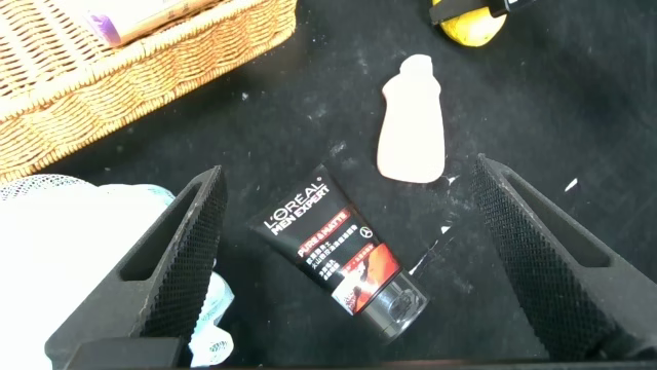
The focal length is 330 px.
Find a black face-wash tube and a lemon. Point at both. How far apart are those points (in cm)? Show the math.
Black face-wash tube: pixel (313, 226), depth ≈ 23.7 cm
Lemon: pixel (470, 29), depth ≈ 31.0 cm
Offset in the image plane ≈ 22.9 cm
Depth offset = 31.0 − 23.7 = 7.3 cm
Total distance = √(offset in the image plane² + depth offset²) = √(22.9² + 7.3²) = 24.0 cm
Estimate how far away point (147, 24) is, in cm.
23.2
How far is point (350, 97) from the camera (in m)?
0.295
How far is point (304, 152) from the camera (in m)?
0.272
